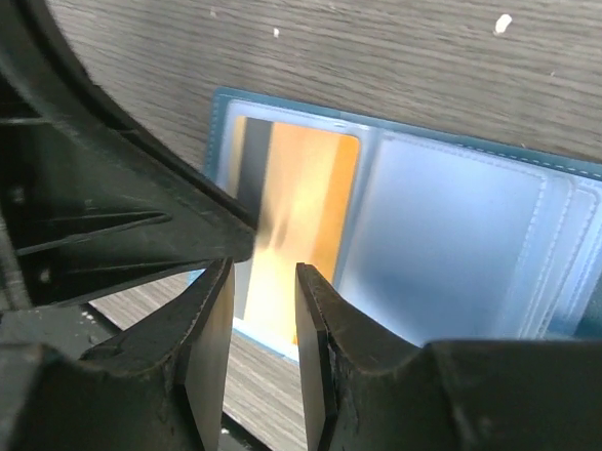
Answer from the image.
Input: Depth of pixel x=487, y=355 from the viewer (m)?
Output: It's roughly 0.035 meters from the lens.
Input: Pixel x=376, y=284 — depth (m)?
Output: Roughly 0.162 meters from the viewpoint.
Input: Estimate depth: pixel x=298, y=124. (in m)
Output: About 0.170 meters from the camera.
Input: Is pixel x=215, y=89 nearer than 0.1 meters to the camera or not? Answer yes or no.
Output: no
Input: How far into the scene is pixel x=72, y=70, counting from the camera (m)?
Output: 0.132 meters.
